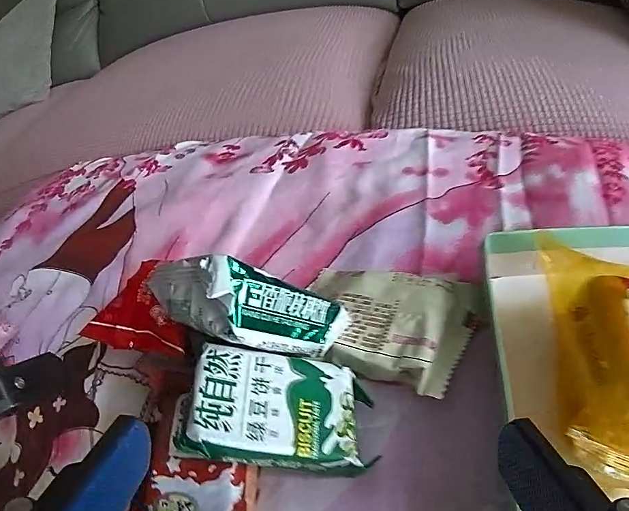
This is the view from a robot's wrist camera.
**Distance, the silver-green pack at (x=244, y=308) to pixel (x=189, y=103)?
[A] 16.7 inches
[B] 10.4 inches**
[A] 16.7 inches

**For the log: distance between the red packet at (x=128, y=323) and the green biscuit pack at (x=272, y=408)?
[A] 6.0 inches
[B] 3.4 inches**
[B] 3.4 inches

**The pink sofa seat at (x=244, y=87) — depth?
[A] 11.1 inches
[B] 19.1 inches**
[B] 19.1 inches

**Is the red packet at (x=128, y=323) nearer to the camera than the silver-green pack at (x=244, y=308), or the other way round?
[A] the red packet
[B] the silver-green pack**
[B] the silver-green pack

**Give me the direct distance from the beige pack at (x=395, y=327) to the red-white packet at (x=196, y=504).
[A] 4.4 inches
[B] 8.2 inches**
[A] 4.4 inches

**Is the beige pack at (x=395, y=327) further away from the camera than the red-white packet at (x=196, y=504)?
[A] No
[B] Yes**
[B] Yes

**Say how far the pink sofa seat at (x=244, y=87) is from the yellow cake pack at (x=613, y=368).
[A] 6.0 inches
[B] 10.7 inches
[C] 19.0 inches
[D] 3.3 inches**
[C] 19.0 inches

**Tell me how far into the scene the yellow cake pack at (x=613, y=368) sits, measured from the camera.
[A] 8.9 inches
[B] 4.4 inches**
[B] 4.4 inches

